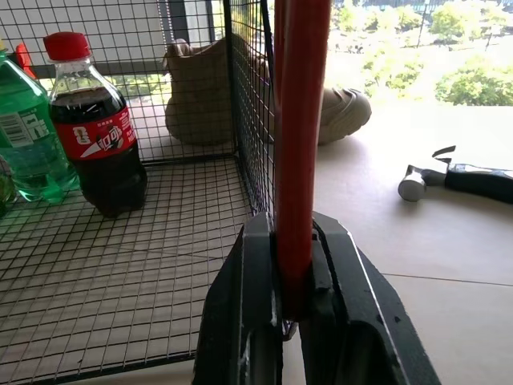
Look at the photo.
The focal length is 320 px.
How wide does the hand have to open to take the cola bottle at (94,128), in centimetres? 5.8 cm
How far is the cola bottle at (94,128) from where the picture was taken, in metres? 0.252 m
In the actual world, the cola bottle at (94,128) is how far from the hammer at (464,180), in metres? 0.354 m
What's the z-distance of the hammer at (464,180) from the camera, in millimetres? 321 mm
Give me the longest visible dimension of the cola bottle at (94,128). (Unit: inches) 6.2 in
